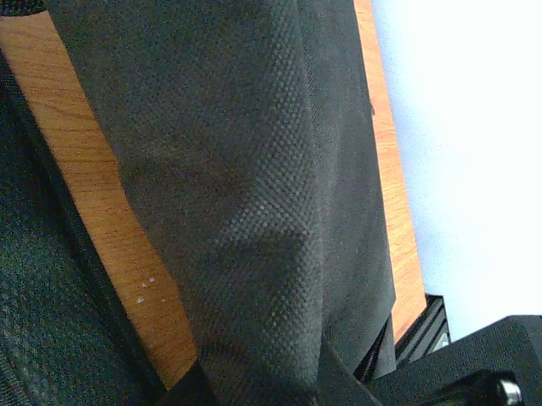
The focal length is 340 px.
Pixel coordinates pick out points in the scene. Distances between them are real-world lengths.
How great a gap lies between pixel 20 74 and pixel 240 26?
0.606ft

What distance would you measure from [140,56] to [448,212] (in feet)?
2.20

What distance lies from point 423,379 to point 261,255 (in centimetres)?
7.7

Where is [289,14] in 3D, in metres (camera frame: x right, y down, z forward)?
(0.004, -0.038, 0.068)

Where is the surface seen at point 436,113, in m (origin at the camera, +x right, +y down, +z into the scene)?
(0.308, -0.166, 0.623)

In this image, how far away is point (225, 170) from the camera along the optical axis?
6.6 centimetres

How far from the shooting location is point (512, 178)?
569 millimetres

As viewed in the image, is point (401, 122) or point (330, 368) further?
point (401, 122)

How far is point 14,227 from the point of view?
17.1 cm

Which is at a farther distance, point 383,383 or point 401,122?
point 401,122

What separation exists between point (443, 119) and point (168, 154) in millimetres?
657

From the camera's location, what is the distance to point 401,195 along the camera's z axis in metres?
0.61

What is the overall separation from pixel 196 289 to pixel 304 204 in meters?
0.03

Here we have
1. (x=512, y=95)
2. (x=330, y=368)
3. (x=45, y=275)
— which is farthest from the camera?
(x=512, y=95)

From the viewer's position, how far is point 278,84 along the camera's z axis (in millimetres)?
66

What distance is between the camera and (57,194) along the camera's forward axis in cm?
18.9

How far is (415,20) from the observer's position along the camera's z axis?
0.62 meters

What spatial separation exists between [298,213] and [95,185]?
0.19 meters

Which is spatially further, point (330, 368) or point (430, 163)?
point (430, 163)

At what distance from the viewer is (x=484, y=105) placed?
1.892 ft

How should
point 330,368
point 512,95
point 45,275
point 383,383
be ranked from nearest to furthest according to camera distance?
point 330,368, point 383,383, point 45,275, point 512,95

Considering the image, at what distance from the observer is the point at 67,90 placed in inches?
8.03

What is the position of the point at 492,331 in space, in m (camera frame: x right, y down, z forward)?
(0.067, 0.039, 0.100)
